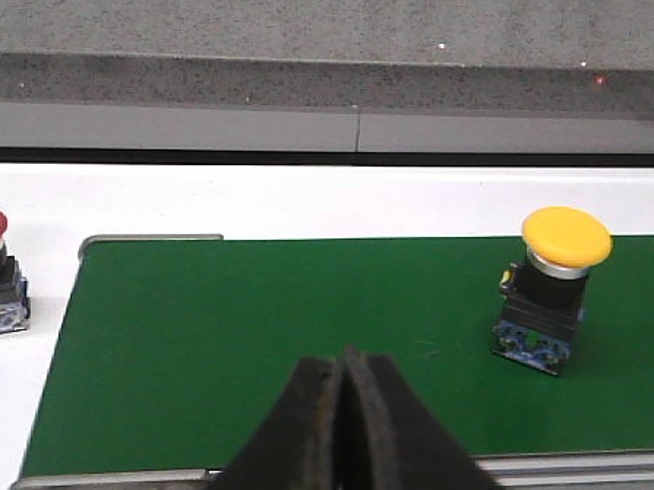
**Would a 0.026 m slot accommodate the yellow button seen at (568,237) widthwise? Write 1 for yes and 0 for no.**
0

